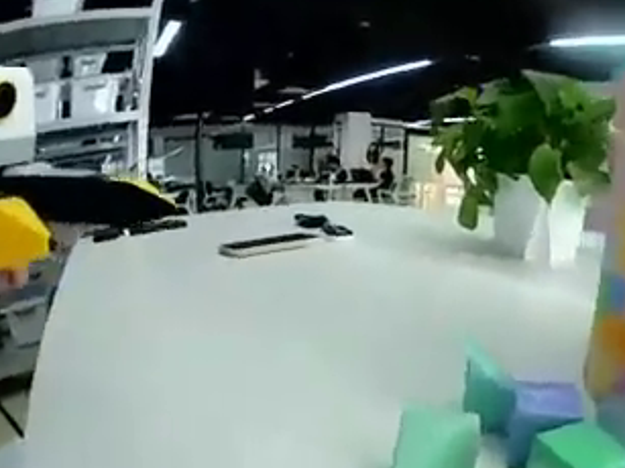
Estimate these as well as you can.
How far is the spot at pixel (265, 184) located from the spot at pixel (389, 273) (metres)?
5.796
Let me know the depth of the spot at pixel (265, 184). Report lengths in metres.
6.190
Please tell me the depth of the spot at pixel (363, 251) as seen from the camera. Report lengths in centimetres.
65.6
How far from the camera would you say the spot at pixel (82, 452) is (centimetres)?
16.8
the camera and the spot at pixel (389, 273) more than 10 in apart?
Yes
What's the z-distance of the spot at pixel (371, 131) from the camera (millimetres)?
5737
